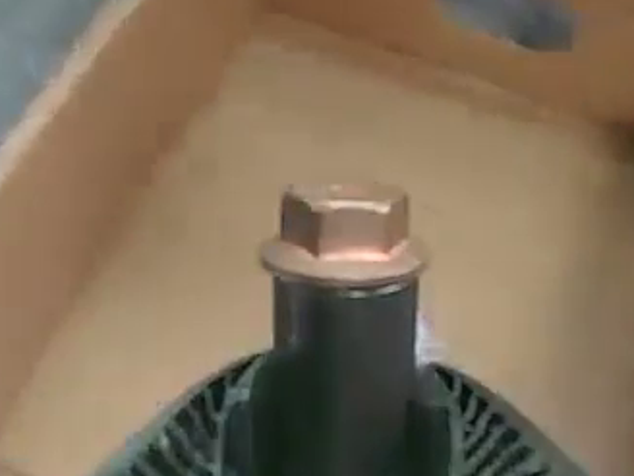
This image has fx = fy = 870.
[INFO] viewer distance to the open cardboard box at pixel (107, 60): 9.8 inches
[INFO] viewer distance to the surface at (68, 395): 10.6 inches
[INFO] viewer distance to the surface at (14, 432): 10.5 inches
[INFO] viewer distance to the surface at (149, 53): 10.6 inches
